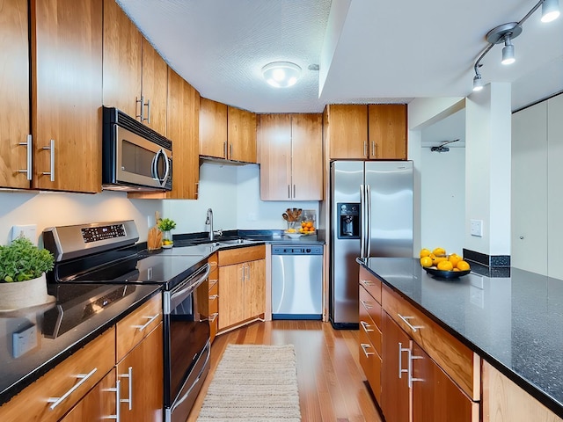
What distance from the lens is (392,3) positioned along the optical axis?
1.17m

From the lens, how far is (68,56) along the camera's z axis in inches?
49.1

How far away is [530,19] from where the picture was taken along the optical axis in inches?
50.1

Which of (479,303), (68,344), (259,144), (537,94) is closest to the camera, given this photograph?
(68,344)

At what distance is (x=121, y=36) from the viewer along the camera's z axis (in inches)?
66.6

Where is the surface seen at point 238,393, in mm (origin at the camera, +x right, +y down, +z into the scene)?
(-286, 1222, 2059)

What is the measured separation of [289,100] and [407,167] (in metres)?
1.40

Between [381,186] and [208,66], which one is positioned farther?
[381,186]

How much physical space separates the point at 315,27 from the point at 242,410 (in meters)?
2.39

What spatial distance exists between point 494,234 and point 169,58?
2567mm

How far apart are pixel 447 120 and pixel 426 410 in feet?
9.74

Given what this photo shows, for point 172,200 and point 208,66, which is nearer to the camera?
point 208,66

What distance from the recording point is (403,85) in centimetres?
202

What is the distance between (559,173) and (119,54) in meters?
3.57

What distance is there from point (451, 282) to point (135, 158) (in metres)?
1.82

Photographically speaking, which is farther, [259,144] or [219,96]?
[259,144]

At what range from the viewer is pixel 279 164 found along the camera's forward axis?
3.68 metres

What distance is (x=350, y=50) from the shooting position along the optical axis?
5.09ft

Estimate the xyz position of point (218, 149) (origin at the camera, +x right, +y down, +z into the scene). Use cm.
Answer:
(-66, -65, 324)

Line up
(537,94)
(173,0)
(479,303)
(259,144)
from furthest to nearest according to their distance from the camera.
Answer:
(259,144), (537,94), (173,0), (479,303)

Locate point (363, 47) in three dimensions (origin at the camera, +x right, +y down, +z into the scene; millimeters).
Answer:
(406, -806, 1519)

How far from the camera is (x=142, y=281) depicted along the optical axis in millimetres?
1526

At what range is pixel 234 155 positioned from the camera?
3.40m
